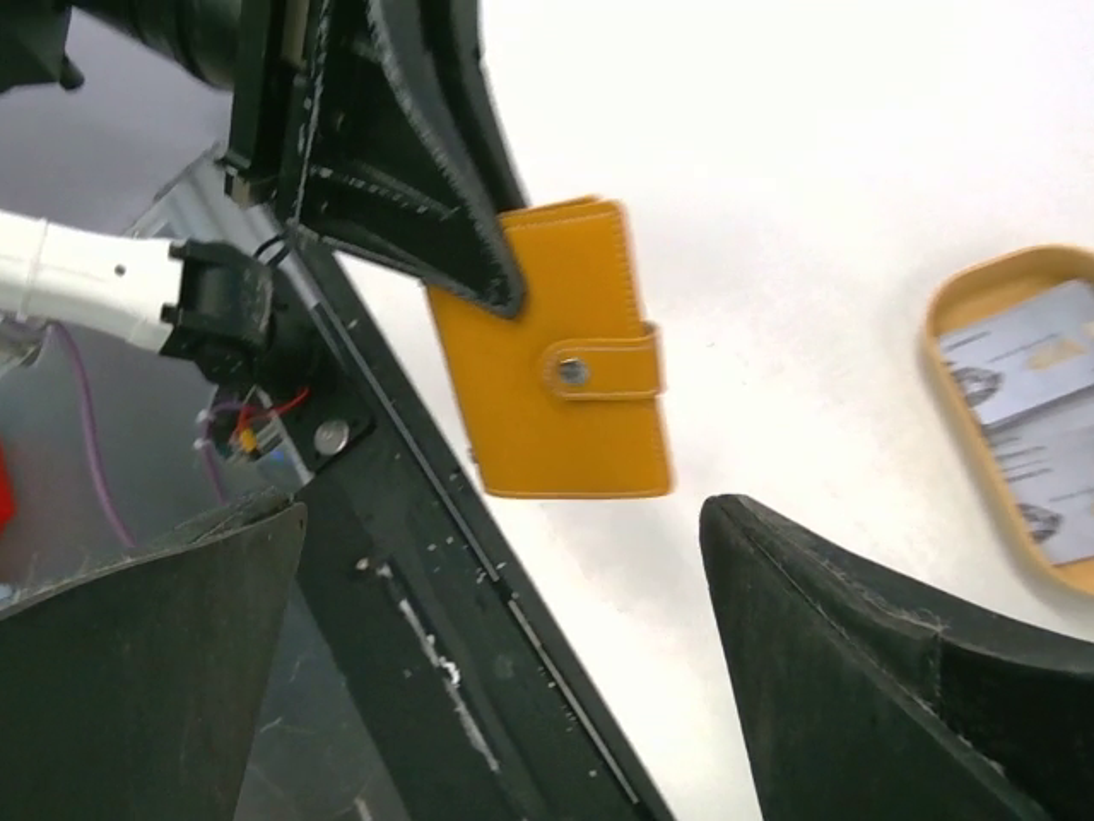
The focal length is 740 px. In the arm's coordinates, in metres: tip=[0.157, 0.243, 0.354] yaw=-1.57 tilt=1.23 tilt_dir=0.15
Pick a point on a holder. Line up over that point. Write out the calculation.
Holder: at (561, 368)
Spot straight below the gripper: (714, 605)
Gap right in the image ~ -0.012 m
Gap up in the image ~ 0.061 m
Image right, in the arm's axes = (cos(yaw), sin(yaw)) = (cos(-1.57), sin(-1.57)) = (0.001, -1.000)
Image up, in the arm's axes = (-sin(yaw), cos(yaw)) = (1.000, 0.001)
Move = gap right * image right + gap up * image up = -0.012 * (0.001, -1.000) + 0.061 * (1.000, 0.001) = (0.061, 0.012) m
New position = tip + move = (0.157, 0.243) + (0.061, 0.012) = (0.218, 0.255) m
Distance to move = sqrt(0.061**2 + 0.012**2) = 0.062 m
Lined up before the move (within 0.02 m)? 0.062 >= 0.02, so no
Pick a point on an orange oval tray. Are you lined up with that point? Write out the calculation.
Orange oval tray: at (954, 300)
Spot straight below the gripper: (714, 605)
Gap right in the image ~ 0.156 m
Gap up in the image ~ 0.170 m
Image right, in the arm's axes = (cos(yaw), sin(yaw)) = (cos(-1.57), sin(-1.57)) = (0.001, -1.000)
Image up, in the arm's axes = (-sin(yaw), cos(yaw)) = (1.000, 0.001)
Move = gap right * image right + gap up * image up = 0.156 * (0.001, -1.000) + 0.170 * (1.000, 0.001) = (0.170, -0.156) m
New position = tip + move = (0.157, 0.243) + (0.170, -0.156) = (0.327, 0.087) m
Distance to move = sqrt(0.170**2 + (-0.156)**2) = 0.231 m
Lined up (within 0.02 m)? 0.231 >= 0.02, so no
